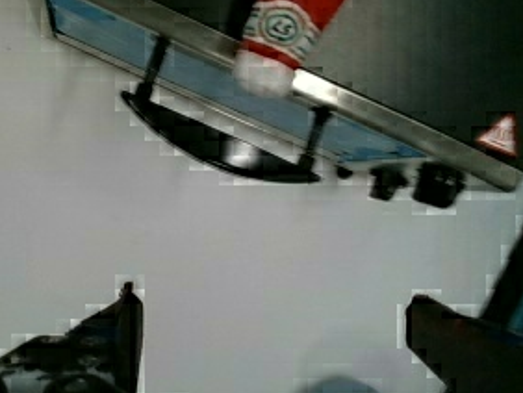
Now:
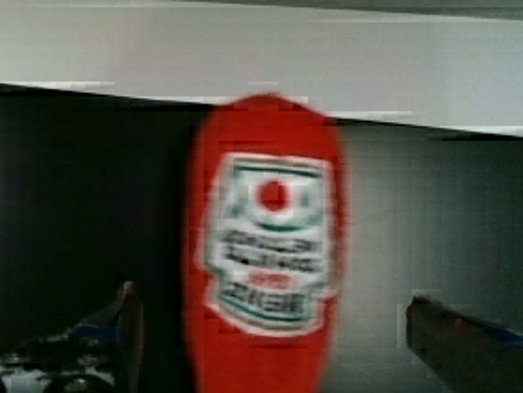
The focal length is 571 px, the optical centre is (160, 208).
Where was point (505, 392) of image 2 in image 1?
on the gripper
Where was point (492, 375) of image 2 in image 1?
on the gripper
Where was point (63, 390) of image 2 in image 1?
on the gripper
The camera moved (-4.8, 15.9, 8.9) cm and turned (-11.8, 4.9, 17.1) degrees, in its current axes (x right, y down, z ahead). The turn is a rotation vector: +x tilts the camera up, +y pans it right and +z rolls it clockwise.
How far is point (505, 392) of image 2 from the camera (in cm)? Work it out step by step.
Match in image 1: it moves with the camera, so can't triangulate
Depth by eye ≈ 12.6 cm
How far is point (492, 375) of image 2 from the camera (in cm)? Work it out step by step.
Match in image 1: it moves with the camera, so can't triangulate
Depth by eye ≈ 13.1 cm
